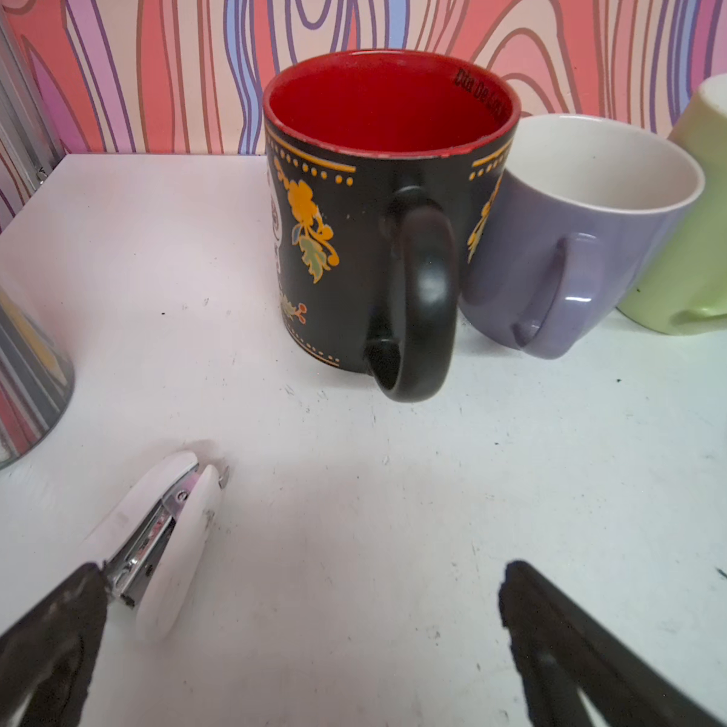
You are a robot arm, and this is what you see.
Input: how wide would u say the black mug seen at (x=391, y=127) is
No need to be exact. Spell it out.
Output: Nine centimetres
Input: Range to the lilac mug seen at (x=600, y=185)? No need to be exact. Spell it out.
Output: Twenty-one centimetres
